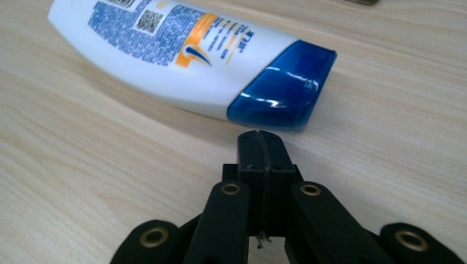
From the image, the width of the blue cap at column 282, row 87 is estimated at 1.1 in.
